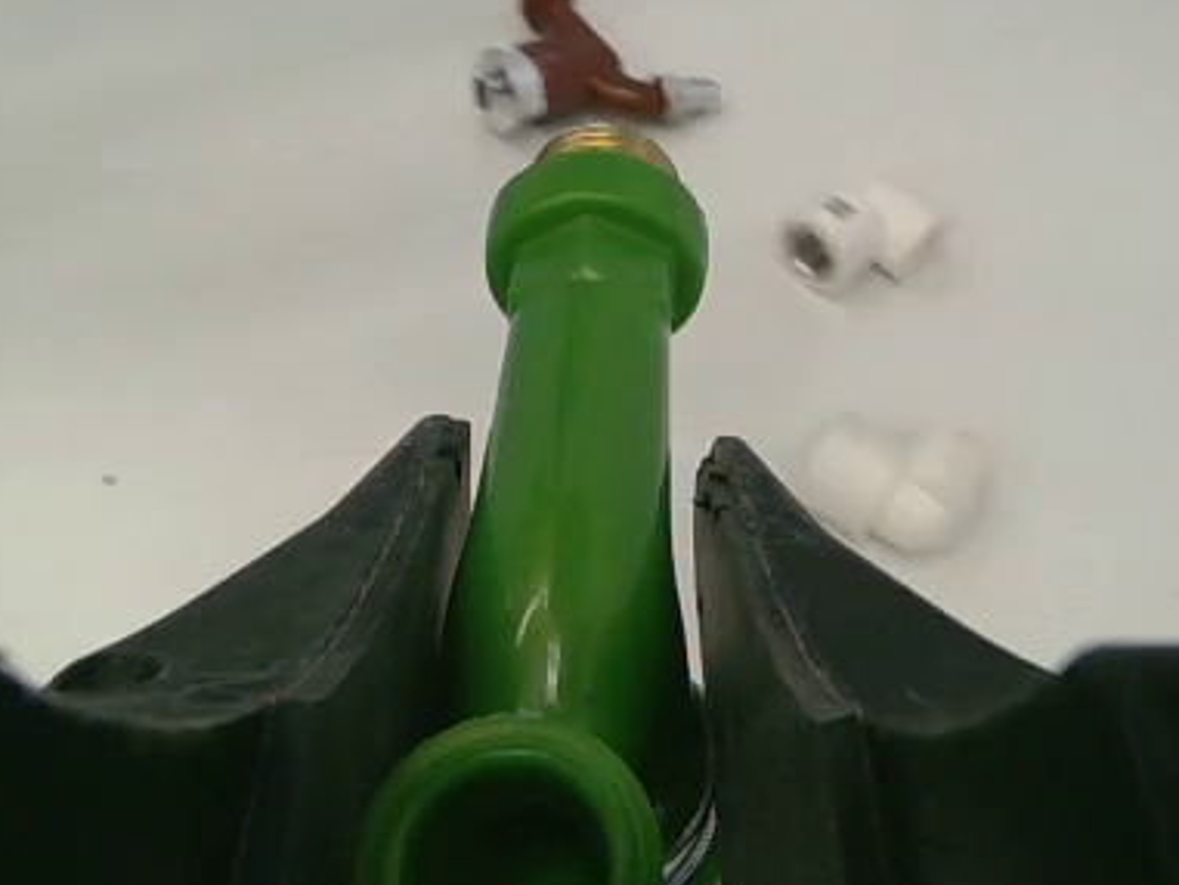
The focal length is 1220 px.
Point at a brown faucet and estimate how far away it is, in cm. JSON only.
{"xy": [567, 72], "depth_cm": 53.7}
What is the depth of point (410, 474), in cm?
12.5
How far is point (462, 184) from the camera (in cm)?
53.1
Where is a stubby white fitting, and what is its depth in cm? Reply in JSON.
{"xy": [861, 233], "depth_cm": 48.9}
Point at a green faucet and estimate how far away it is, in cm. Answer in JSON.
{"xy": [539, 883], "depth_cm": 8.7}
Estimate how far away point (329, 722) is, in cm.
7.8
